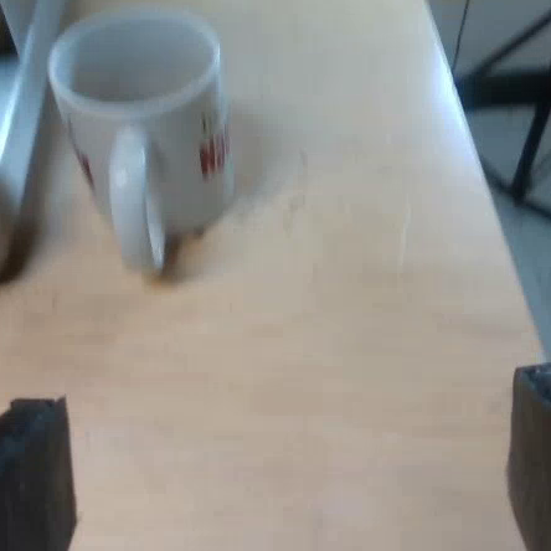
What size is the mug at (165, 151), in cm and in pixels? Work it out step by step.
Actual span ≈ 12.1 cm
Edges: (115, 11), (195, 231)
Span in pixels = √((195 - 115)² + (231 - 11)²) = 234 px
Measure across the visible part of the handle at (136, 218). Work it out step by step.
Actual span ≈ 6.7 cm
Edges: (128, 128), (142, 270)
Span in pixels = √((142 - 128)² + (270 - 128)²) = 143 px
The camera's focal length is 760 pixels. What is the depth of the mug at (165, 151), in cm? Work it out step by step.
Distance = focal length × actual span / span in pixels = 760 × 12.1 / 234 = 39.3 cm
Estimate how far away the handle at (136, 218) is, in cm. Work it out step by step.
Distance = focal length × actual span / span in pixels = 760 × 6.7 / 143 = 35.6 cm
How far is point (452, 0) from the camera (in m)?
1.425
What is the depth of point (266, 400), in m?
0.356
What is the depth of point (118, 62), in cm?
41.1
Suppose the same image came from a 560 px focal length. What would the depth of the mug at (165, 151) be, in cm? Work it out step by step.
Distance = focal length × actual span / span in pixels = 560 × 12.1 / 234 = 29.0 cm
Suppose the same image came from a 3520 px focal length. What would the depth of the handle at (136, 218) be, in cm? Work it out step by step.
Distance = focal length × actual span / span in pixels = 3520 × 6.7 / 143 = 164.9 cm
